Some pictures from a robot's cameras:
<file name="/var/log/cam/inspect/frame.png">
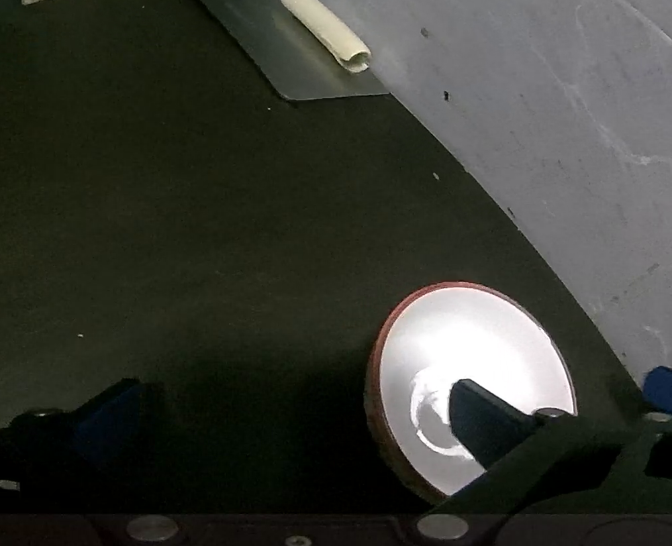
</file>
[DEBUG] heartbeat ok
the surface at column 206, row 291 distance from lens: 19.4 cm.
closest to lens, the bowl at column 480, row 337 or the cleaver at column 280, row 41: The bowl.
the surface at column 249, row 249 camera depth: 21.2 cm.
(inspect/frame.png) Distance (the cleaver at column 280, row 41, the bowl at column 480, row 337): 23.1 cm.
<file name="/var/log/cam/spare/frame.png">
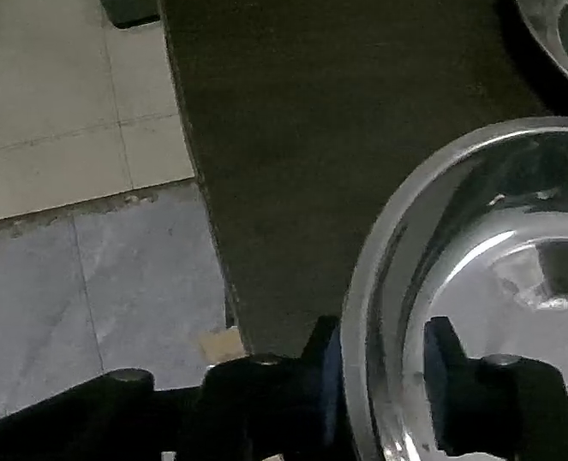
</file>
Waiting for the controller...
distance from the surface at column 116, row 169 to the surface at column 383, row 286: 98.4 cm.
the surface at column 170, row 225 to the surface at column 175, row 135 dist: 18.0 cm.
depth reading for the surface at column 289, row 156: 20.7 cm.
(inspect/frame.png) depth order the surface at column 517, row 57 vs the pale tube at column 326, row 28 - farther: The pale tube at column 326, row 28.
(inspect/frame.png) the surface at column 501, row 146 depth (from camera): 27.1 cm.
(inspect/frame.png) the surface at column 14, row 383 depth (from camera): 14.8 cm.
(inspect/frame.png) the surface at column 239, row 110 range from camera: 25.9 cm.
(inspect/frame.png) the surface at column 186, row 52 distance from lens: 27.5 cm.
